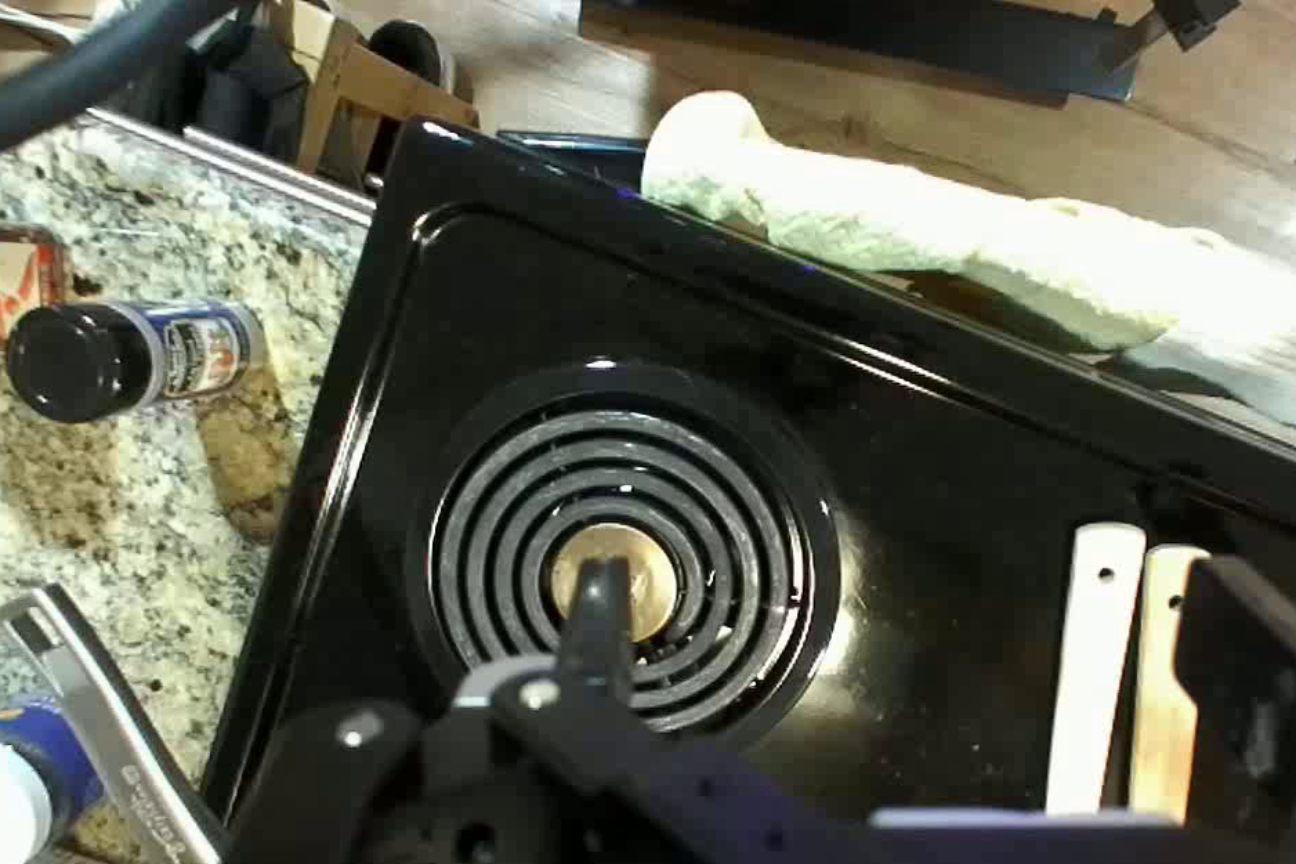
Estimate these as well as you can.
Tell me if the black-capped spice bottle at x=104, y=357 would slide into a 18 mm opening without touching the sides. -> no
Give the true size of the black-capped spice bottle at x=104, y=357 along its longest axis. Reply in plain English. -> I'd guess 112 mm.
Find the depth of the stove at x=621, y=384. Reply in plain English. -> Maybe 415 mm.
